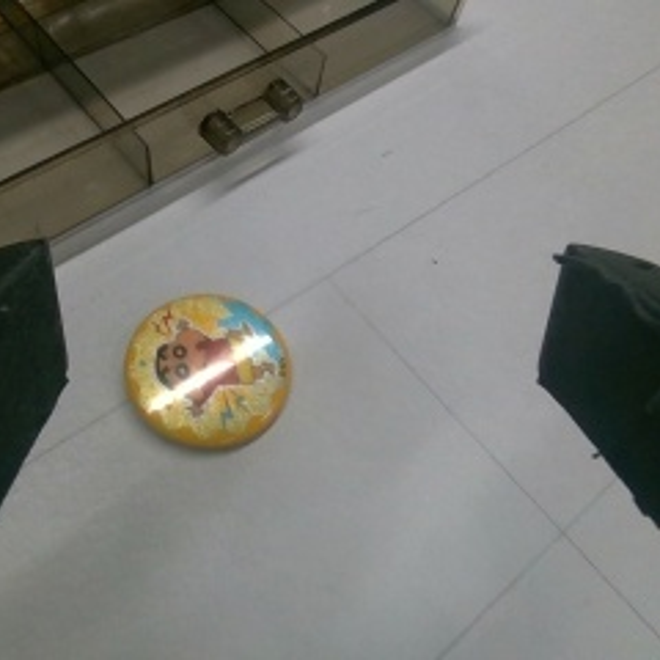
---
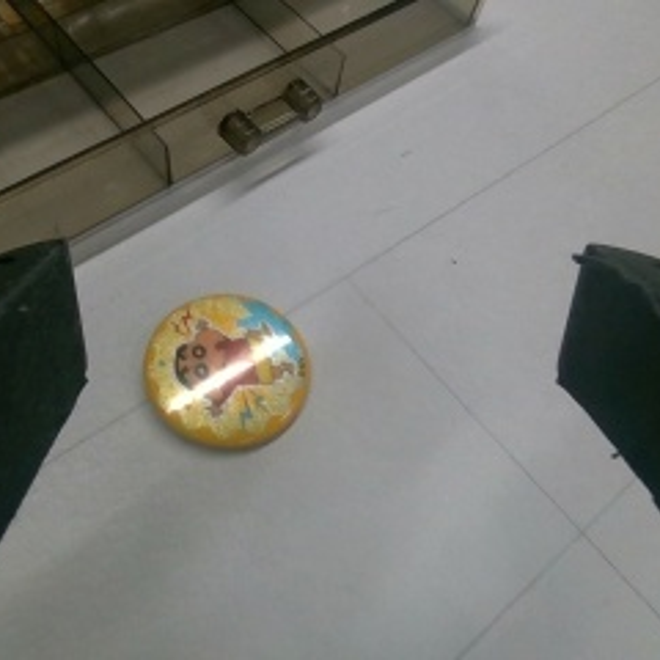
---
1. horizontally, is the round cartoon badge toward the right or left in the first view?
Left.
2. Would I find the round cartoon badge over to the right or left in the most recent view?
Left.
